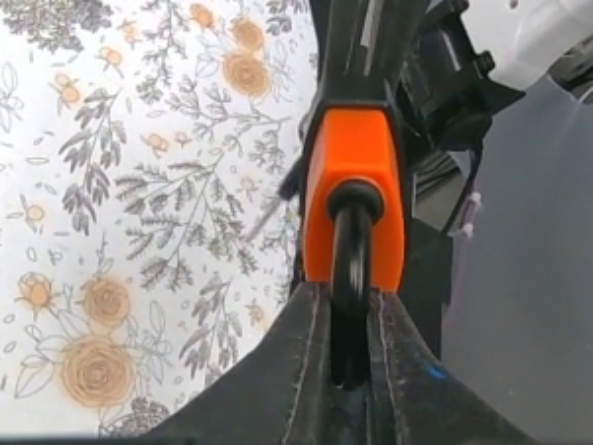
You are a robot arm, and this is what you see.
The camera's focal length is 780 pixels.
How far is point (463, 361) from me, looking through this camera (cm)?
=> 58.1
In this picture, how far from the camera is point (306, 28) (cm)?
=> 65.1
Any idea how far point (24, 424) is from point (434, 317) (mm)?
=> 304
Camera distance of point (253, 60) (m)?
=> 0.600
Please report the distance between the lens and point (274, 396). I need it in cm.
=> 9.1
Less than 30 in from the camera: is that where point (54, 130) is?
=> Yes
